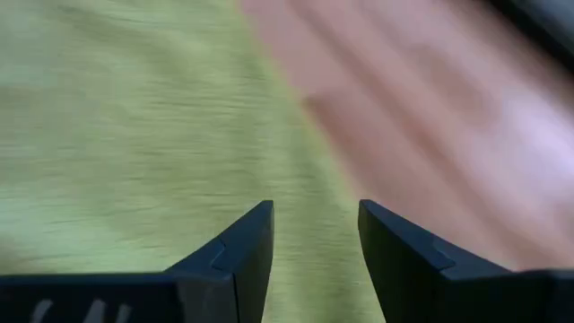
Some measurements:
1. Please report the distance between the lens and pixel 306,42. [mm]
I'd say 202 mm.
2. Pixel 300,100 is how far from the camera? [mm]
About 183 mm from the camera.
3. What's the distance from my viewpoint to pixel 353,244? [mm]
Estimated at 151 mm.
